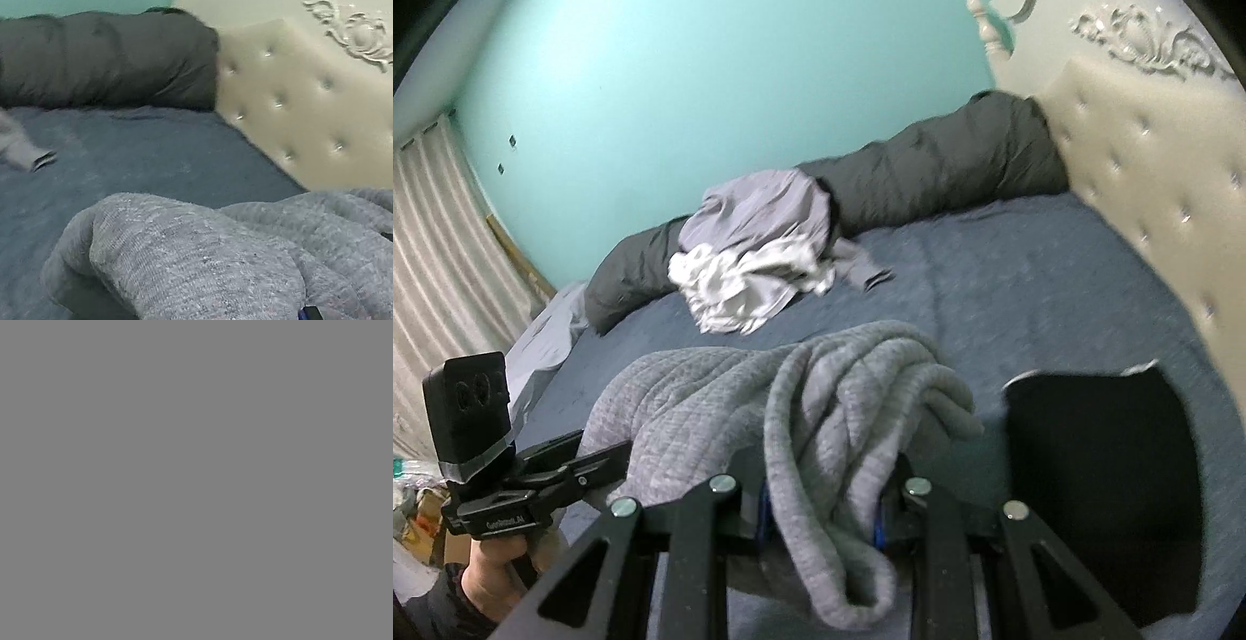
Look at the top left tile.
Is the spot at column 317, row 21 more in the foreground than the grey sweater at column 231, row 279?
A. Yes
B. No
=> B.
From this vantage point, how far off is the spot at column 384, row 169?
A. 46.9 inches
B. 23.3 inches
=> B.
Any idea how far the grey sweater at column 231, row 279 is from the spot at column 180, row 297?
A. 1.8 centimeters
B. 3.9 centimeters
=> A.
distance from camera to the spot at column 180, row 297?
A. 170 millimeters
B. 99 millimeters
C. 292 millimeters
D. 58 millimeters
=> B.
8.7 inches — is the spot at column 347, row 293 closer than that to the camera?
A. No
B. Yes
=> B.
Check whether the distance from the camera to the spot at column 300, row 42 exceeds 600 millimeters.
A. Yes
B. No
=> A.
